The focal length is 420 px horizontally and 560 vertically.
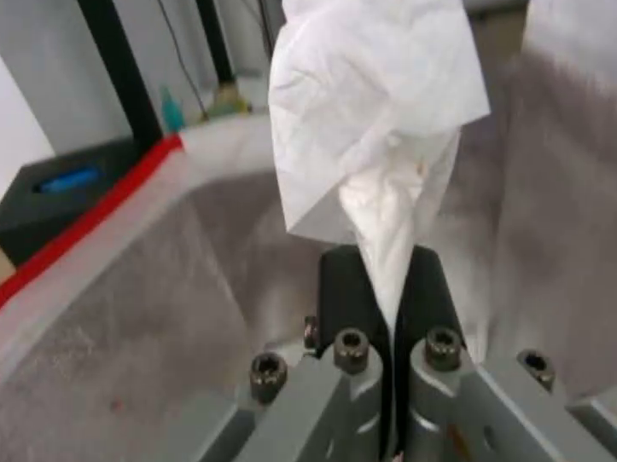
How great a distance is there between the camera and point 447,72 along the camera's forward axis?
0.111 metres

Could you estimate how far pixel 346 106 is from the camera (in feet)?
0.363

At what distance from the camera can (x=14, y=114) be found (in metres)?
0.717

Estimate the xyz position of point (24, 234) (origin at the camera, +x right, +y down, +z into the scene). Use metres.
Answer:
(-0.407, 0.005, 0.618)

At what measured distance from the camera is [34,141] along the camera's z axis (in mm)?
743

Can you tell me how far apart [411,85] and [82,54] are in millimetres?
903

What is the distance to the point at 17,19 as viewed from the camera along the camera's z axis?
705 millimetres

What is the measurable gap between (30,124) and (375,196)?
2.607 ft

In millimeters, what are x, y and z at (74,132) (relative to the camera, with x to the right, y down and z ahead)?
(-443, -140, 815)

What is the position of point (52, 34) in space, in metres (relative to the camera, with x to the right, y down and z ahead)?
(-0.458, -0.264, 0.773)

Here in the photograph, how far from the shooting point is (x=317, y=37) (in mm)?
109

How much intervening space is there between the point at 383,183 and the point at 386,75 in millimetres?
21

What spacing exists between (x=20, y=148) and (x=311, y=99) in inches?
32.19

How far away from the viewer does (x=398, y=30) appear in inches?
4.32

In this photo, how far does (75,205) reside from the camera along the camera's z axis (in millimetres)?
618

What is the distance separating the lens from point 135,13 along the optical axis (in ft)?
3.269

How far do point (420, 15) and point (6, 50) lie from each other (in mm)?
783
